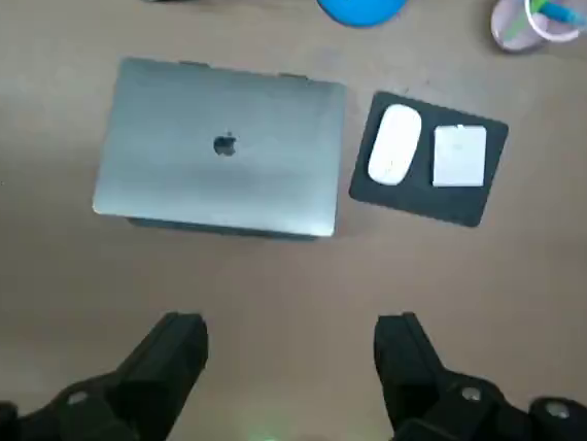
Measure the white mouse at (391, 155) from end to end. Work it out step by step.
True span: about 11.3 cm
Edges: (383, 183), (407, 106)
Span in pixels = sqrt((407 - 383)^2 + (183 - 106)^2) = 81 px
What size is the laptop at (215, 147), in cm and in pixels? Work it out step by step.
True span: about 29.9 cm
Edges: (107, 135), (340, 161)
Span in pixels = sqrt((340 - 107)^2 + (161 - 135)^2) = 234 px
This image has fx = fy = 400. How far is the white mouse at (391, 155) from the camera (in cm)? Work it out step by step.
Depth = focal length * true span / span in pixels = 400 * 11.3 / 81 = 55.8 cm
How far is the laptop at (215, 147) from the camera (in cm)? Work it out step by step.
Depth = focal length * true span / span in pixels = 400 * 29.9 / 234 = 51.1 cm
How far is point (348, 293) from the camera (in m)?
0.623
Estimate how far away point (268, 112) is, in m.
0.526
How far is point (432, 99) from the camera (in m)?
0.577
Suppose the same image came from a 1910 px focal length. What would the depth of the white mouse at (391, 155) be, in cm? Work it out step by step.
Depth = focal length * true span / span in pixels = 1910 * 11.3 / 81 = 266.5 cm
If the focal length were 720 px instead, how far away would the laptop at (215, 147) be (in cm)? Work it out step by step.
Depth = focal length * true span / span in pixels = 720 * 29.9 / 234 = 92.0 cm
